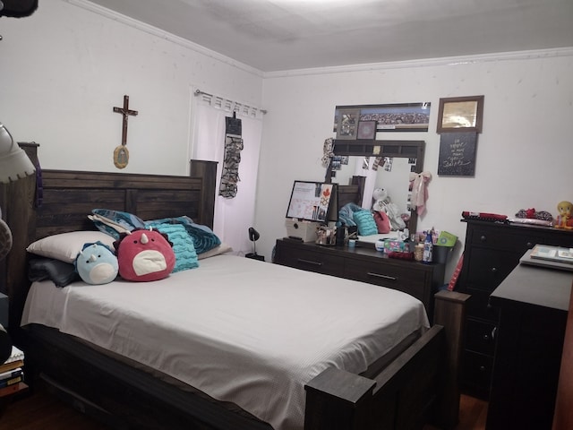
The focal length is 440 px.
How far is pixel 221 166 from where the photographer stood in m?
3.94

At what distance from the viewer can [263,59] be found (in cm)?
381

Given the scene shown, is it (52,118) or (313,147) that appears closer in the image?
(52,118)

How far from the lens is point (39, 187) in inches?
97.5

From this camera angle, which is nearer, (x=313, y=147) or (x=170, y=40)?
(x=170, y=40)

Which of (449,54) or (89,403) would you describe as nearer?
(89,403)

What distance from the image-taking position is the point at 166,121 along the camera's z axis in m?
3.43

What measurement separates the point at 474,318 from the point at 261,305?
1662 millimetres

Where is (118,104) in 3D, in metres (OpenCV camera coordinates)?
(-1.18, -0.78, 3.07)

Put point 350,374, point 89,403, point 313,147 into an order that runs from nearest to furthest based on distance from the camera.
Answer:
point 350,374
point 89,403
point 313,147

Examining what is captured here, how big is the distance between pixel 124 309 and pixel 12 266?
0.87 metres

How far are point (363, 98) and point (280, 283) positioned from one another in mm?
2009

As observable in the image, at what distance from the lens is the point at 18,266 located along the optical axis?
243cm

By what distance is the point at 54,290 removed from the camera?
231 centimetres

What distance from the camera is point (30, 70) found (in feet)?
8.46

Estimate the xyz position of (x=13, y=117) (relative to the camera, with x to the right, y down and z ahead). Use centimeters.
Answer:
(-158, -56, 252)

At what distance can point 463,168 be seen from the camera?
334 cm

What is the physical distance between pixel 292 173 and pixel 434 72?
1.53 meters

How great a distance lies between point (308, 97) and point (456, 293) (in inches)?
94.2

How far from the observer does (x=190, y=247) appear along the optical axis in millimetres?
2900

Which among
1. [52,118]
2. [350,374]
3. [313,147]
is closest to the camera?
[350,374]

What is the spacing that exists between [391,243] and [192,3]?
2.20 meters

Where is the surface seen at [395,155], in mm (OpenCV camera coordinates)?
(910, -498, 3645)
